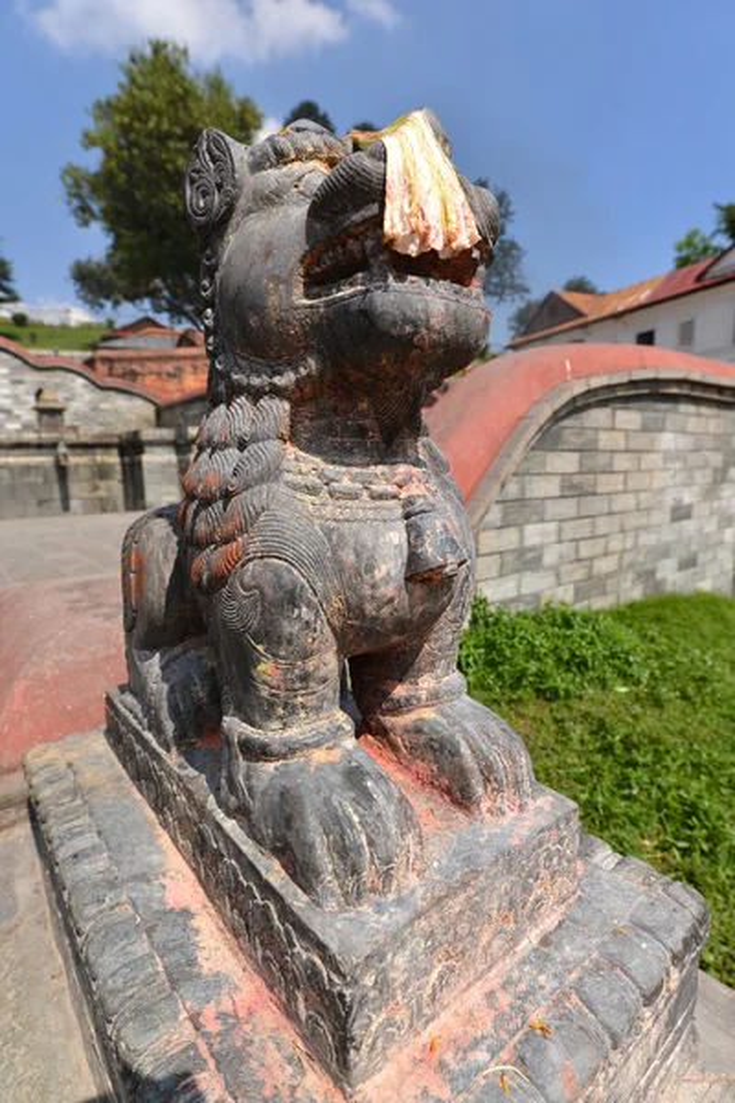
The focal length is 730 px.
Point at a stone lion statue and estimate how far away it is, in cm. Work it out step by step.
Pixel: (322, 521)
Edge pixels: (305, 124), (333, 907)
Size in the image = sqrt((333 - 305)^2 + (907 - 124)^2) = 784 px
True size ≈ 88.2 cm
Depth = focal length * true size / size in the image = 730 * 88.2 / 784 = 82.1 cm
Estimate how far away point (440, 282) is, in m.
0.733
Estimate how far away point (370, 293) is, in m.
0.714
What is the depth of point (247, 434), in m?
0.833
